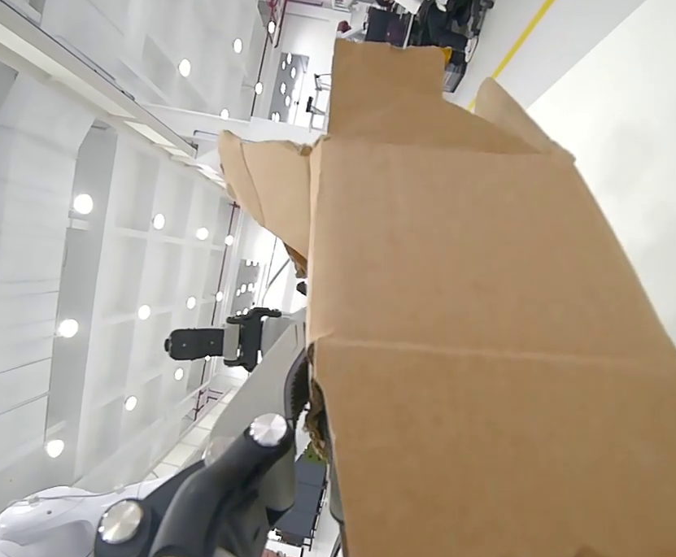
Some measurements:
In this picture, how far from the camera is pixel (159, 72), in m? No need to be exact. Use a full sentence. The distance from the camera to pixel (159, 72) is 5.0 m.
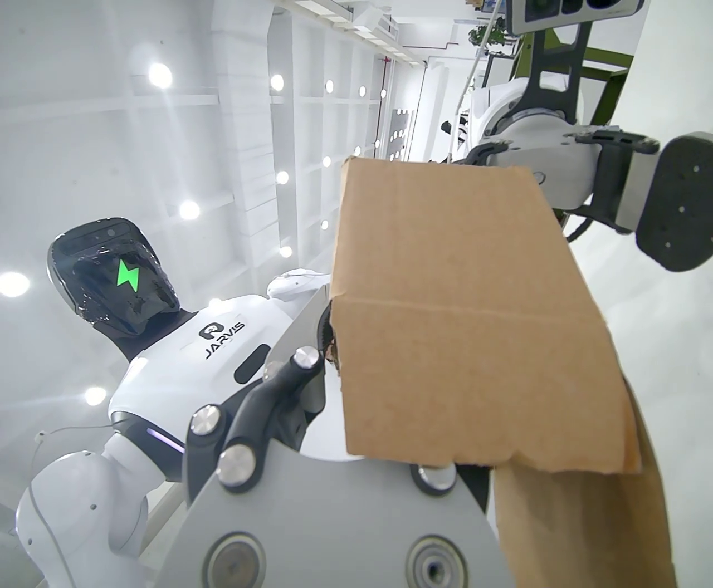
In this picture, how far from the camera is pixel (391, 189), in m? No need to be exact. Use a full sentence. The distance from the camera to pixel (391, 189) is 0.1 m.
